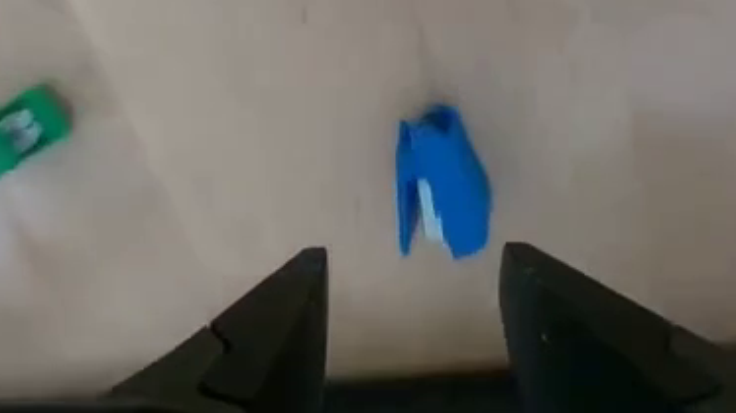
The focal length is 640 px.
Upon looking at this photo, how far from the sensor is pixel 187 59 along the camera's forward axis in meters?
0.177

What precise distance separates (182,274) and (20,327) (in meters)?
0.086

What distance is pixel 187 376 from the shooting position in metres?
0.064

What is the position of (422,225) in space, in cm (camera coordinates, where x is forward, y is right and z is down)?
(19.2, 1.6, 0.5)

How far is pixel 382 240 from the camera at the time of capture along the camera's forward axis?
198mm

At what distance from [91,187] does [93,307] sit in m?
0.056

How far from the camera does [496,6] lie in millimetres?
154

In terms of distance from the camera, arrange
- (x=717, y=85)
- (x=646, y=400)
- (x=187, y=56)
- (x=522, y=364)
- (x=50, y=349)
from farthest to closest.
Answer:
1. (x=50, y=349)
2. (x=187, y=56)
3. (x=717, y=85)
4. (x=522, y=364)
5. (x=646, y=400)

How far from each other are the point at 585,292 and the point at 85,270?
19.6 cm

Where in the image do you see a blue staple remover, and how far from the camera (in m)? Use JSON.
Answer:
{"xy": [437, 187], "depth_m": 0.166}

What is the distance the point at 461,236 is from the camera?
17.3 centimetres

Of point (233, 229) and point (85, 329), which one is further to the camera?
point (85, 329)

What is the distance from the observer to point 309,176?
19.1 cm

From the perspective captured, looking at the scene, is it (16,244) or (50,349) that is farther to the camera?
(50,349)

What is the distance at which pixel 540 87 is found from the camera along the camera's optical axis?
163 millimetres

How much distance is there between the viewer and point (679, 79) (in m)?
0.155

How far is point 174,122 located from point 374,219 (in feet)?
0.220

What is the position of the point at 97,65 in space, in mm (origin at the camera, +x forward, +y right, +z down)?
(184, -80, -42)
